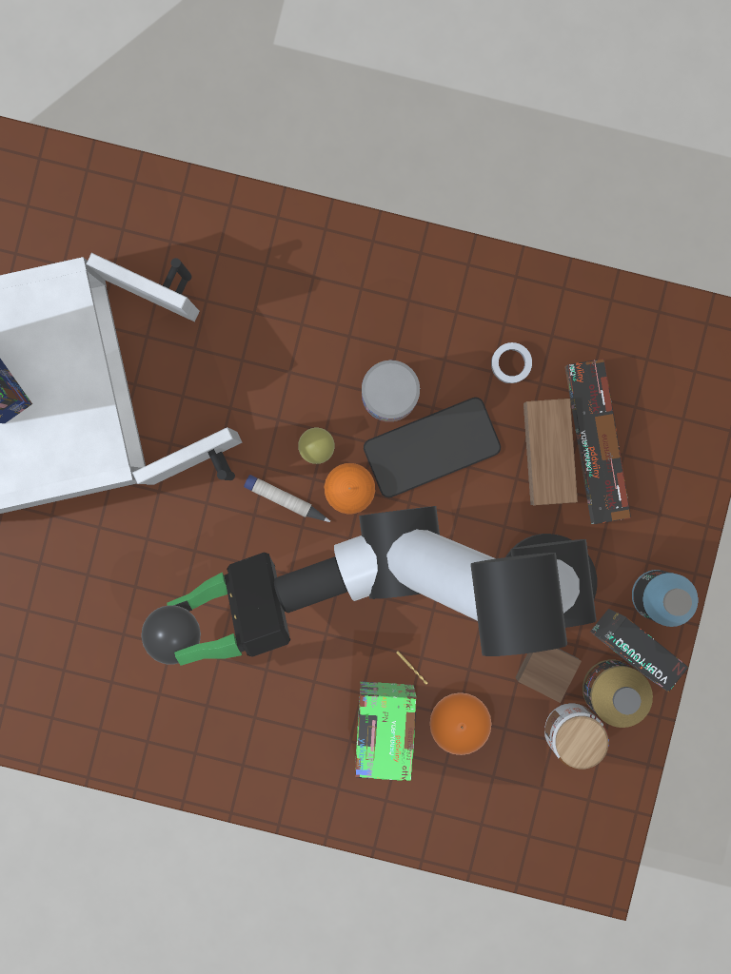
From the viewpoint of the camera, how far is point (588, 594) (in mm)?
2393

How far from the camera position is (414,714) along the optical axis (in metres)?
2.342

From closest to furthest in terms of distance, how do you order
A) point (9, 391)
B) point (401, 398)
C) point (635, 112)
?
point (9, 391), point (401, 398), point (635, 112)

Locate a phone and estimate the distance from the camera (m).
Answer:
[432,447], 2.502 m

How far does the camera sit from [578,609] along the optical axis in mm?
2379

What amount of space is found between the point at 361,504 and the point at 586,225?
2.742ft

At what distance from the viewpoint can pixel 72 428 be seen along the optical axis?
7.638 feet

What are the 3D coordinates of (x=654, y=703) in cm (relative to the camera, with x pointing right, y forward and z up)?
(34.2, 250.9, -25.6)

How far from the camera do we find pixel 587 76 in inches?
122.72

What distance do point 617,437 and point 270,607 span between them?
17.96 inches

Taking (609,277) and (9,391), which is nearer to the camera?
(9,391)

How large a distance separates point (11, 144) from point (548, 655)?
0.874 m

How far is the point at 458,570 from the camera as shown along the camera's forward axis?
2.198 m

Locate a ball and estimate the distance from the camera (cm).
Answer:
(316,445), 246.7 cm

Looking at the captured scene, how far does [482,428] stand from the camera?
250.2cm

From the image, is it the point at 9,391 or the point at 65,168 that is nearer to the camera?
the point at 9,391

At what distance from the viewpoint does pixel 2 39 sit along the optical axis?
3117 millimetres

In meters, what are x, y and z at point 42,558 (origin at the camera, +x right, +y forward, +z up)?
(-0.382, 2.510, -0.085)

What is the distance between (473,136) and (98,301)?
2.740 ft
